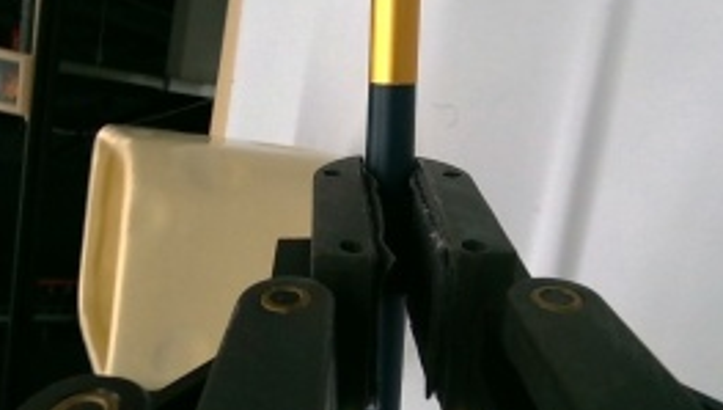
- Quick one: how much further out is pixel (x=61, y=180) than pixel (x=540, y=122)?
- About 1485 mm further away.
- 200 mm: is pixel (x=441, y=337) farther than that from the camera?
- no
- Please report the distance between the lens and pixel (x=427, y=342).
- About 88 mm from the camera.
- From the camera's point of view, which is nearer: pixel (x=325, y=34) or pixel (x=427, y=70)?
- It looks like pixel (x=427, y=70) is nearer.
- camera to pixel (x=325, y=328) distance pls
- I'd say 68 mm.
